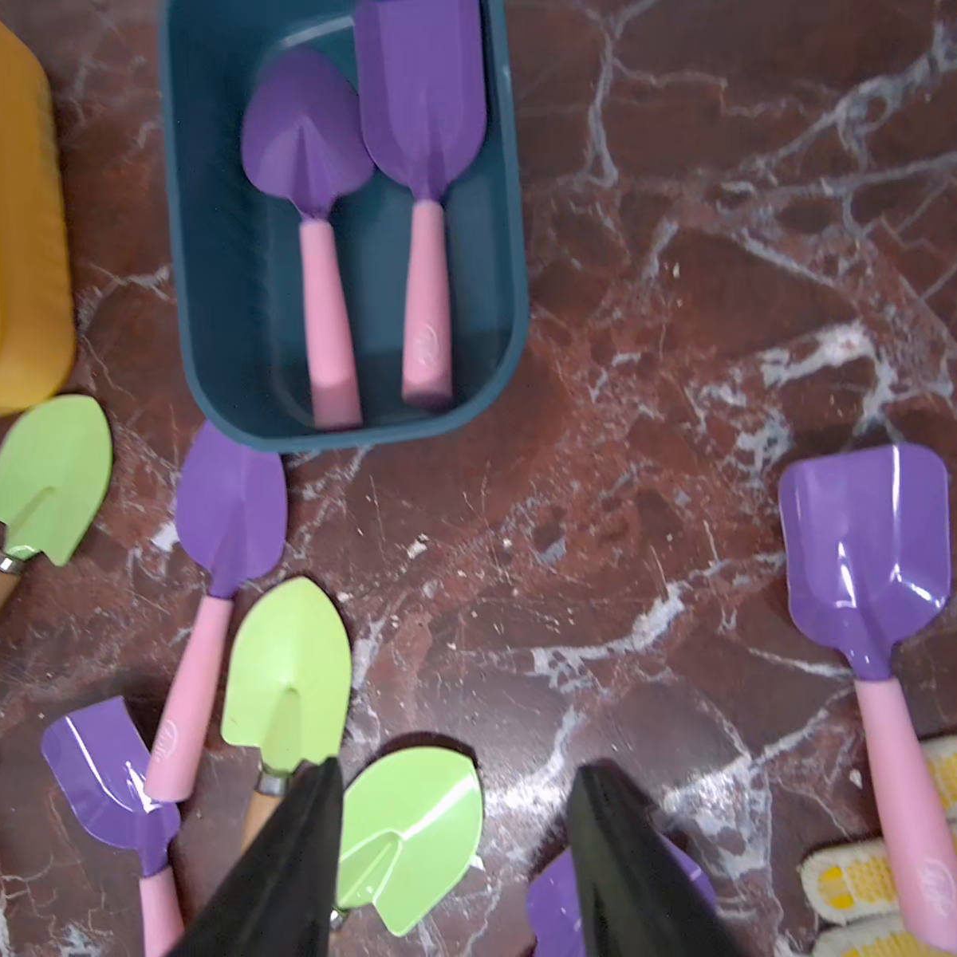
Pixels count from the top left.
The move that takes the tool tip to the pointed purple shovel at (308, 164), in its own frame, is 3.2 inches to the left, 4.0 inches up and 10.6 inches forward.
Projected onto the approach axis, the distance from the fingertips to the purple-bladed small shovel at (234, 510) comes to 8.4 inches.
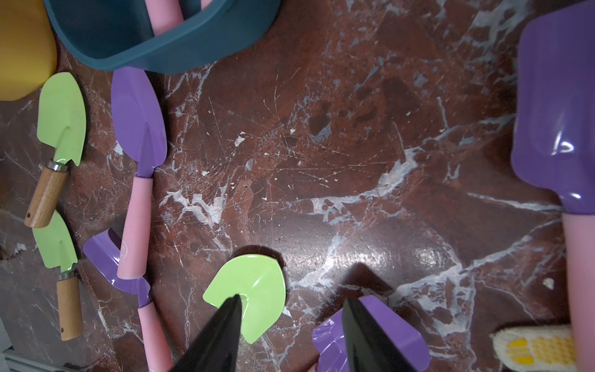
The move that takes the tool tip to the purple shovel at (139, 127), in its own frame, is 6.2 inches to the left, 1.7 inches up and 6.1 inches forward.
